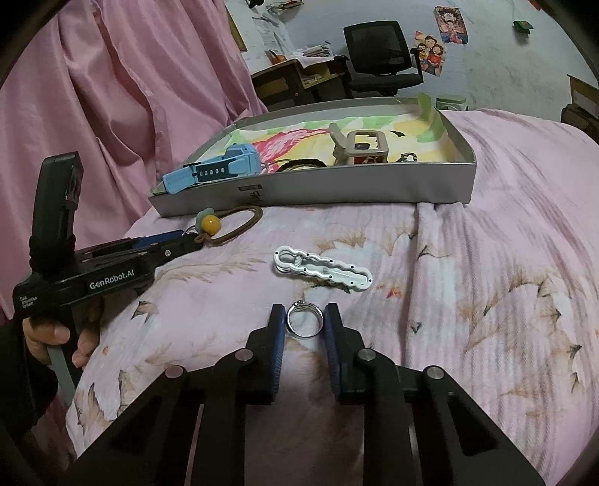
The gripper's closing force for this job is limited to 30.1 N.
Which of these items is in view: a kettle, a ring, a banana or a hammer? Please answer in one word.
Ring

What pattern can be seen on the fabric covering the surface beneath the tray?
The fabric has a printed pattern of leaves or flowers on a pale pink background.

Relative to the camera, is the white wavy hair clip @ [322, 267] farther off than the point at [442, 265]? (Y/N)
Y

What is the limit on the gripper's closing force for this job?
30.1 N

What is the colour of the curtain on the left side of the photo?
Dusty pink

